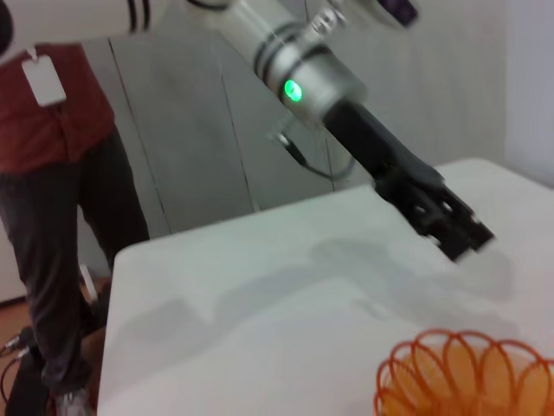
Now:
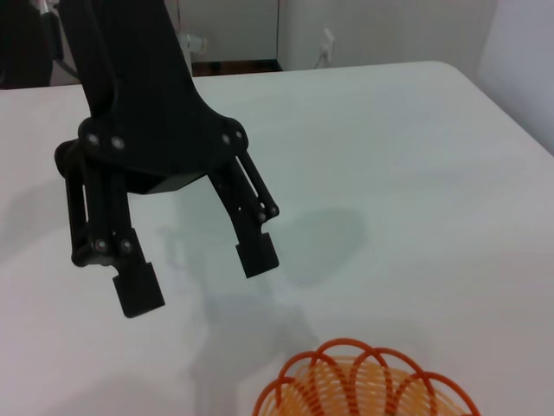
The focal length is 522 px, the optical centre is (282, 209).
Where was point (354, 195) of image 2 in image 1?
[423, 261]
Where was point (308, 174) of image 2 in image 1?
[383, 253]
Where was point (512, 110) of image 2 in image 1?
[542, 180]
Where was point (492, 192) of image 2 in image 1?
[537, 240]
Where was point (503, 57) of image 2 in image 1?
[522, 142]
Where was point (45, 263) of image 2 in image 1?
[202, 341]
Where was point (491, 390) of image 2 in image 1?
out of view
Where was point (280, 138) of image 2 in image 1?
[354, 233]
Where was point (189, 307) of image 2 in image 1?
[312, 353]
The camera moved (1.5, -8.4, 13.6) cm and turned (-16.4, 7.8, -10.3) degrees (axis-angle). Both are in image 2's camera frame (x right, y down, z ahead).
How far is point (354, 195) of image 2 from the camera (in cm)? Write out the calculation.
Same point in image 1: (423, 261)
Lens distortion: small
Corrected for the turn = (423, 261) rotated by (16.4, -7.8, 10.3) degrees = (352, 129)
Parallax in y = 129 - 195 = -66 px
Pixels from centre = 129 - 209 = -80 px
Depth = (focal length * move down - pixels from centre * move ahead) / parallax = (522 * (-8.4) - (-80) * 13.6) / (-66) = (-4384.8 - (-1088)) / (-66) = -3296.8 / (-66) = 50.0 cm
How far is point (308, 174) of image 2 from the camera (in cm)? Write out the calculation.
Same point in image 1: (383, 253)
Lens distortion: small
Corrected for the turn = (383, 253) rotated by (16.4, -7.8, 10.3) degrees = (316, 114)
Parallax in y = 114 - 174 = -60 px
Pixels from centre = 114 - 209 = -95 px
Depth = (focal length * move down - pixels from centre * move ahead) / parallax = (522 * (-8.4) - (-95) * 13.6) / (-60) = (-4384.8 - (-1292)) / (-60) = -3092.8 / (-60) = 51.5 cm
